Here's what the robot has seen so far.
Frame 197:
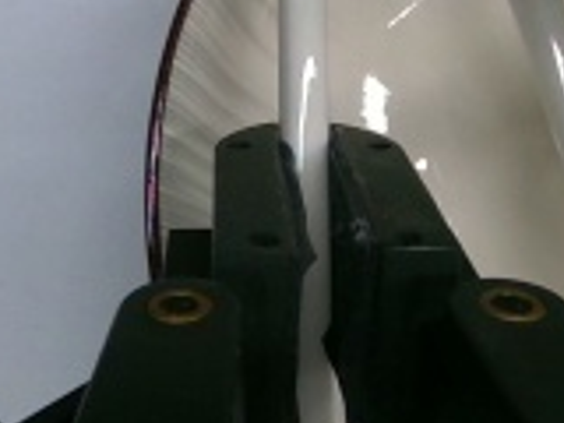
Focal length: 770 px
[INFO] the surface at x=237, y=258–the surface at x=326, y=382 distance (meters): 0.025
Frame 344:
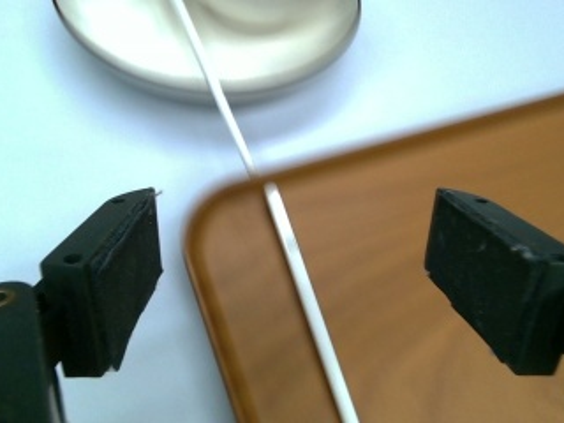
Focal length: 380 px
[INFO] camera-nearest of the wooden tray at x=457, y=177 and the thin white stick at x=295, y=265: thin white stick
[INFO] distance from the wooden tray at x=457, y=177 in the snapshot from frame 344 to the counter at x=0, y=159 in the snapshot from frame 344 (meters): 0.238
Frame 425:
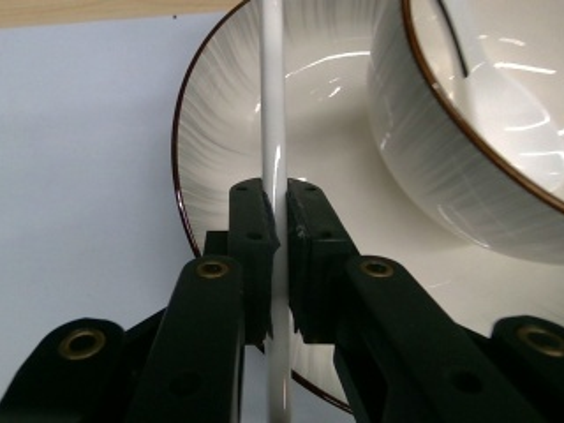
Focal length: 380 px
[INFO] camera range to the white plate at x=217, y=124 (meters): 0.143
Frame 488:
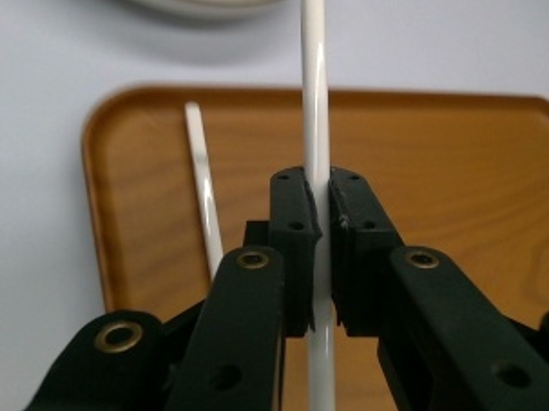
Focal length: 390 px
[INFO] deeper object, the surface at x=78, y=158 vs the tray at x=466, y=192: tray at x=466, y=192
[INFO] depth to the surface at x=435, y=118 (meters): 0.262
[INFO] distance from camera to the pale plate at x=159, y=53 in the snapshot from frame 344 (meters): 0.196
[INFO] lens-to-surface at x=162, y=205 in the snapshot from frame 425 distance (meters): 0.146
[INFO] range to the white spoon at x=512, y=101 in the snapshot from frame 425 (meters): 0.147
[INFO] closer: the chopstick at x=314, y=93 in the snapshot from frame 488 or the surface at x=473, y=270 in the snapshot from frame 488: chopstick at x=314, y=93 in the snapshot from frame 488
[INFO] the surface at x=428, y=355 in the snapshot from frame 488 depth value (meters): 0.059
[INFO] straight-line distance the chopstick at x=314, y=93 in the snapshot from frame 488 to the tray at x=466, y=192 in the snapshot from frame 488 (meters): 0.178
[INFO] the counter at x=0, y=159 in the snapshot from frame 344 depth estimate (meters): 0.185
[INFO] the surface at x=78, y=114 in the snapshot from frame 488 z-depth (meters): 0.172
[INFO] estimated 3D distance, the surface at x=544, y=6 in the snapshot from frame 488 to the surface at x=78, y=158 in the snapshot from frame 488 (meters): 0.556
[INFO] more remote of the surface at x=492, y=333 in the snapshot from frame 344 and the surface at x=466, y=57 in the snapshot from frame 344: surface at x=466, y=57 in the snapshot from frame 344
